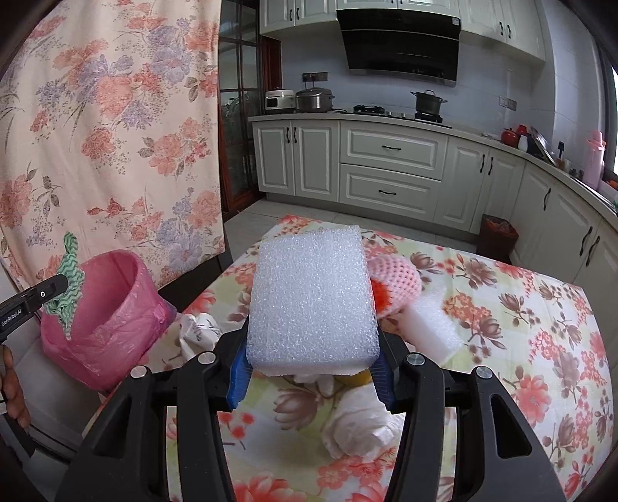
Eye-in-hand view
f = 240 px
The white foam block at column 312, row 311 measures 5.2 cm across.
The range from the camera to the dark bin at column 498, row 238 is 114.0 cm.
